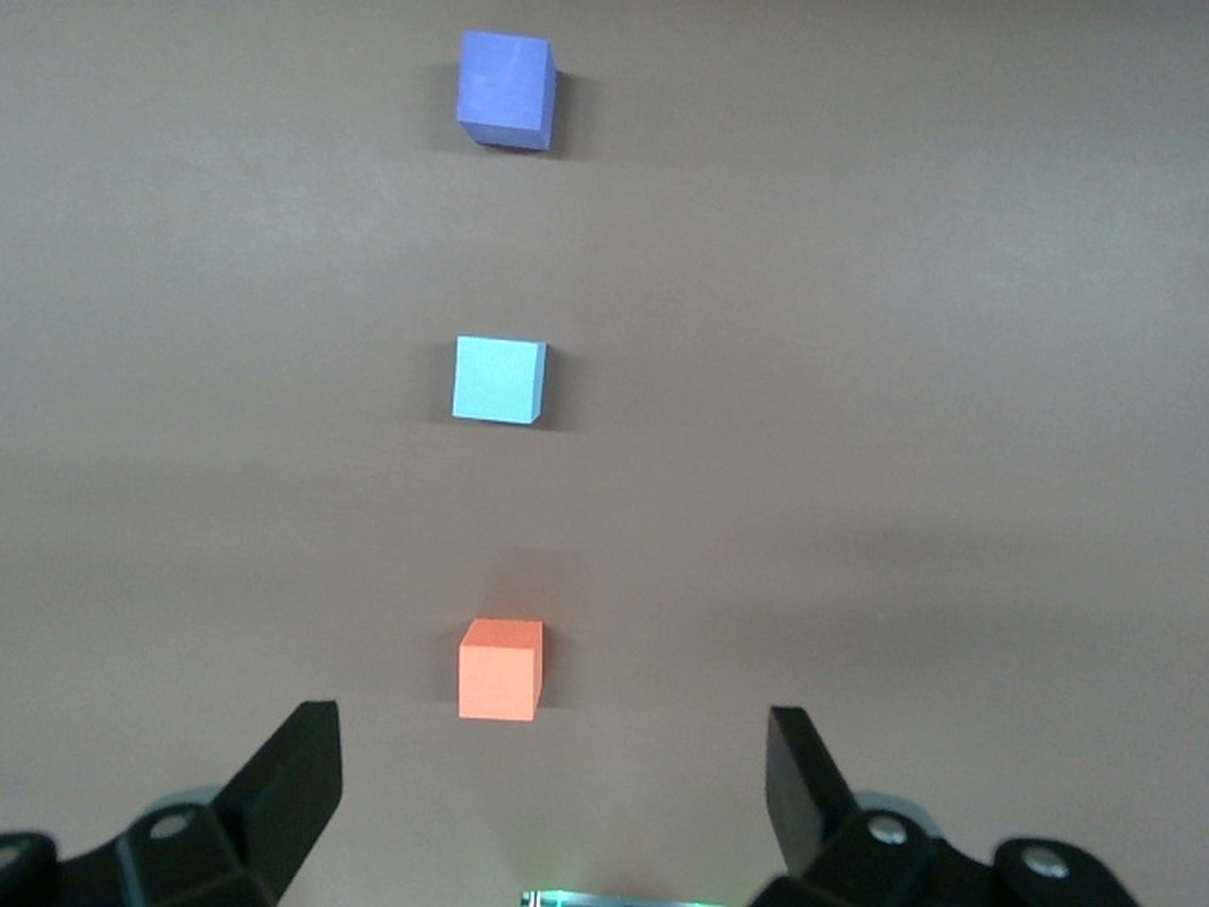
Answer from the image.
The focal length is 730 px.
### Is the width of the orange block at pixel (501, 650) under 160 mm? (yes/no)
Yes

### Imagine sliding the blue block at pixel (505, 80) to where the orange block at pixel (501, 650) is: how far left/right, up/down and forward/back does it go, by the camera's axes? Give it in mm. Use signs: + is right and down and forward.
(-14, +419, +77)

